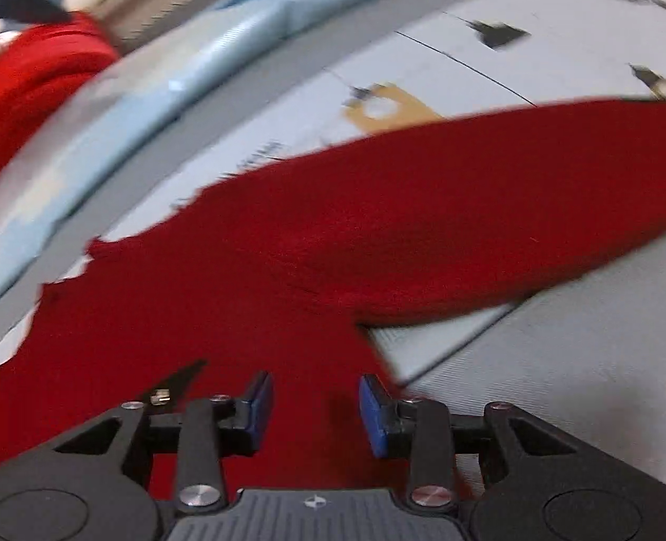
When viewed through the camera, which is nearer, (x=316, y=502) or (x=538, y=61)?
(x=316, y=502)

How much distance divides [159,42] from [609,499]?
0.748m

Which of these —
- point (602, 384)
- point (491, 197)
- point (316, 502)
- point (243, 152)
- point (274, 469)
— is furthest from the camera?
point (243, 152)

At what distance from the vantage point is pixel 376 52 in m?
0.375

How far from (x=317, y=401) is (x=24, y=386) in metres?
0.342

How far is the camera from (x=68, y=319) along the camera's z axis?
0.340m

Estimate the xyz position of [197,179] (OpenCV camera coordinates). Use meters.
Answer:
(-0.135, -0.092, 0.372)

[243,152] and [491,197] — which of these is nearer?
[491,197]

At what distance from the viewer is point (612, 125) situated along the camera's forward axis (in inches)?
9.00

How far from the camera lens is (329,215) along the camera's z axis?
277mm

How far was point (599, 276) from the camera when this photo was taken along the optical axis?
0.190 m

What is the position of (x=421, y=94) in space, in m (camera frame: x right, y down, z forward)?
(0.078, -0.154, 0.315)

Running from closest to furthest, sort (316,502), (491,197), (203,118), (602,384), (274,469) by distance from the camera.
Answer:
(316,502)
(602,384)
(274,469)
(491,197)
(203,118)

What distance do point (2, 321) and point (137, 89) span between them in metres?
0.419

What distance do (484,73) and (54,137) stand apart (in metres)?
0.659

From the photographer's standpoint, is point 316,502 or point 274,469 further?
point 274,469

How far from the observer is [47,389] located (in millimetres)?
302

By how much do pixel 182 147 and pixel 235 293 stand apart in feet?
0.792

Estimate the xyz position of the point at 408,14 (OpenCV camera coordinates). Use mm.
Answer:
(93, -309, 398)

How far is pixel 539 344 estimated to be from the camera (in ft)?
0.616

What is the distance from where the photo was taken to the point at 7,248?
0.505 meters

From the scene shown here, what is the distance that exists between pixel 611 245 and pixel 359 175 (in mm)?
183

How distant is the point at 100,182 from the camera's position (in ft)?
1.557
